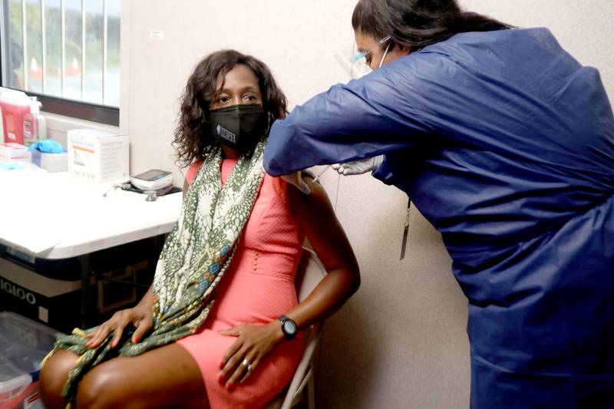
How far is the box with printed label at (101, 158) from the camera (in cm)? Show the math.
Edges: (67, 155), (129, 155)
Real size ≈ 26.3 cm
Size in pixels = 129 - 67 = 62 px
Focal length ≈ 450 px
Distance = focal length × real size / size in pixels = 450 × 26.3 / 62 = 190.9 cm
